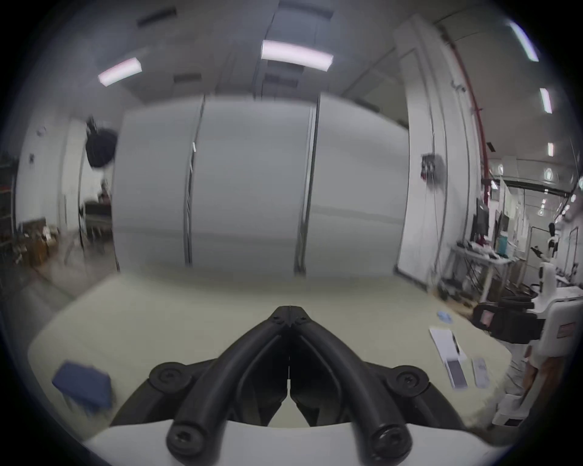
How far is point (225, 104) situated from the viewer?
116.6cm

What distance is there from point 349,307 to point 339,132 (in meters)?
1.45

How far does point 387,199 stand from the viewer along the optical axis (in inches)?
63.14

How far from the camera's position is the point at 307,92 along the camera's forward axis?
18.011 feet

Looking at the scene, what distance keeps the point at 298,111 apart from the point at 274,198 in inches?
32.99

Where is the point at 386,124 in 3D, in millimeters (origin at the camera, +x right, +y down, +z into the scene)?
(1030, -1189, 1452)

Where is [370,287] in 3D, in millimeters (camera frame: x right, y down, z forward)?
(520, 358, 1031)

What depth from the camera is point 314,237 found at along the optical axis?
1.52 metres

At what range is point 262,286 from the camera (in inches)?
36.89

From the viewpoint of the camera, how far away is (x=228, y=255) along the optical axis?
1430 mm

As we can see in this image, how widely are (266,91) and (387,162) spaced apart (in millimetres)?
6819

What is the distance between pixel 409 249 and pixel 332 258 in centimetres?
158.9

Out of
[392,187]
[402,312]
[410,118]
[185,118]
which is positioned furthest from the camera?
[410,118]

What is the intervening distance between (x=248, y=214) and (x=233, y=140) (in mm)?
652

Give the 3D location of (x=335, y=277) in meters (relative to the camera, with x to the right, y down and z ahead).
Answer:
(0.309, 0.311, 1.166)

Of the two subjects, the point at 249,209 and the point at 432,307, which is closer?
the point at 432,307

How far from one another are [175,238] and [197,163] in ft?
2.25

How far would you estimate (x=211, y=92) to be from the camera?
15.798 ft

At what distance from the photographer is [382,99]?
4682 millimetres

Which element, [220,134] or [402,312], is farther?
[220,134]

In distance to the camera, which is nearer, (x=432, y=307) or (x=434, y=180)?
(x=432, y=307)

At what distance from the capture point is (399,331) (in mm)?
587

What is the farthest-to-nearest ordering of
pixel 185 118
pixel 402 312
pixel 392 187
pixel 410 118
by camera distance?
pixel 410 118 > pixel 392 187 > pixel 185 118 > pixel 402 312
